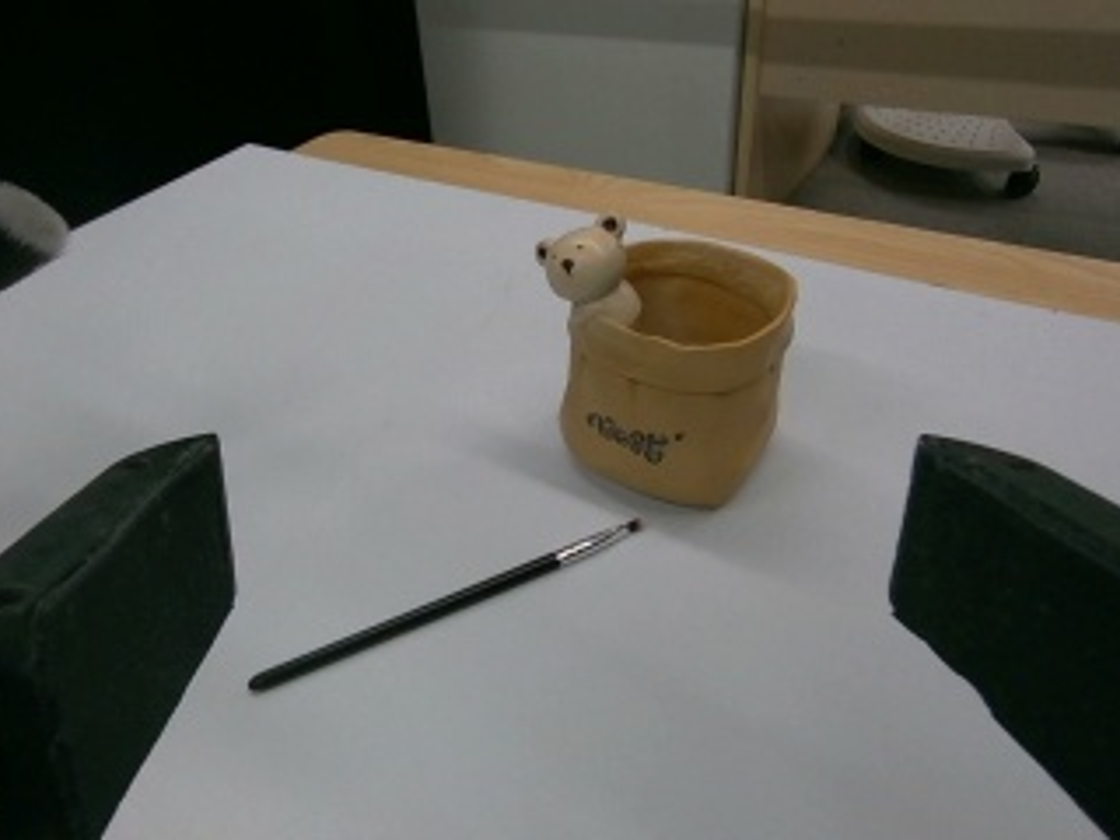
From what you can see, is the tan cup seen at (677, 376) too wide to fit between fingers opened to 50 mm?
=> yes
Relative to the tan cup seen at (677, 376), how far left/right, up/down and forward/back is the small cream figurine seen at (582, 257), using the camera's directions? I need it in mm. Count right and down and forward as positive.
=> (-31, -39, -1)
